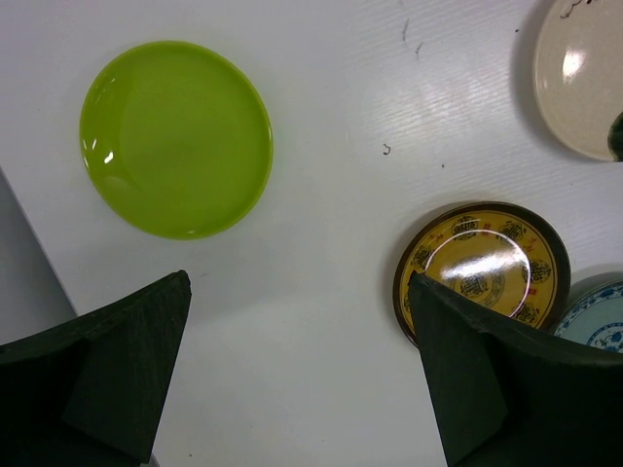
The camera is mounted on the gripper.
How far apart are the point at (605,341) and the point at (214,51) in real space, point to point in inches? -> 16.8
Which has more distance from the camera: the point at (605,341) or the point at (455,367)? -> point at (605,341)
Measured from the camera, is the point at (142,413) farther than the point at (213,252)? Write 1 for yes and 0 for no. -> 0
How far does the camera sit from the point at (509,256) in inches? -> 13.0
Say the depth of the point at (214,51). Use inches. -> 11.6
